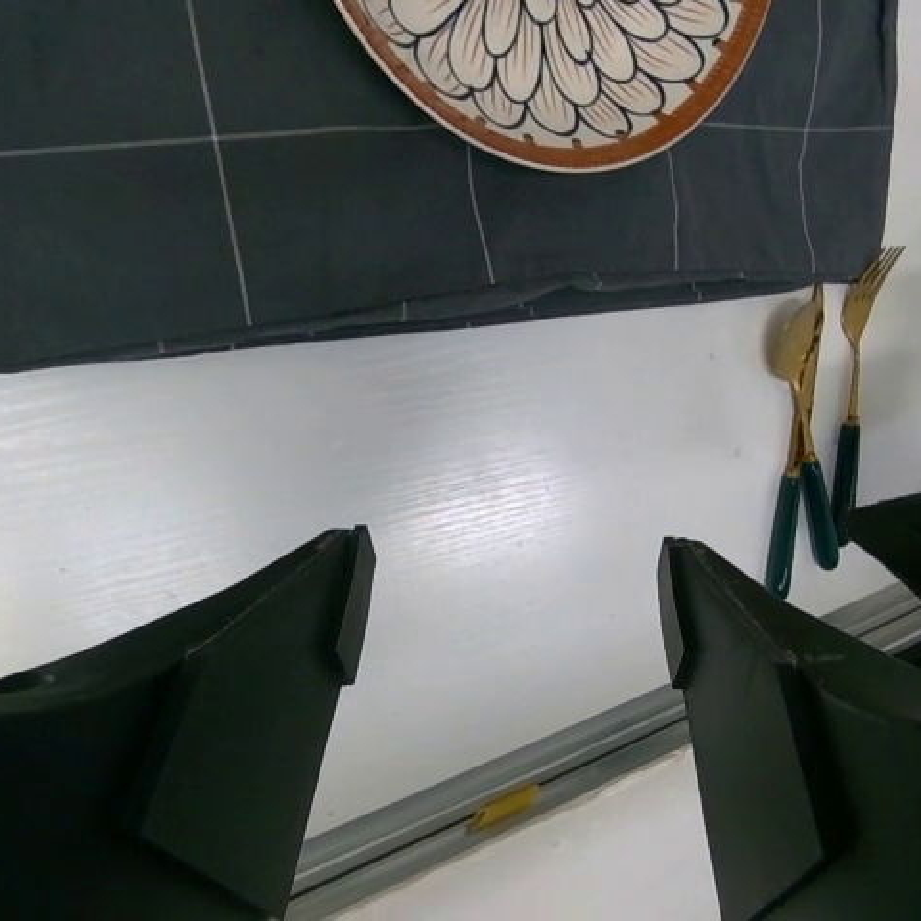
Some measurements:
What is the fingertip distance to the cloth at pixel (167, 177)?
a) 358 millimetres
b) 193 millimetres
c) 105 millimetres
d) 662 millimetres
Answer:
b) 193 millimetres
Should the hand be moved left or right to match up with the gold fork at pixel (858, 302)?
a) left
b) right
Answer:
b) right
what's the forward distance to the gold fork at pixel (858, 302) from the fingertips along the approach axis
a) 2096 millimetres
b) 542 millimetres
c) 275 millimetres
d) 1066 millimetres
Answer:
c) 275 millimetres
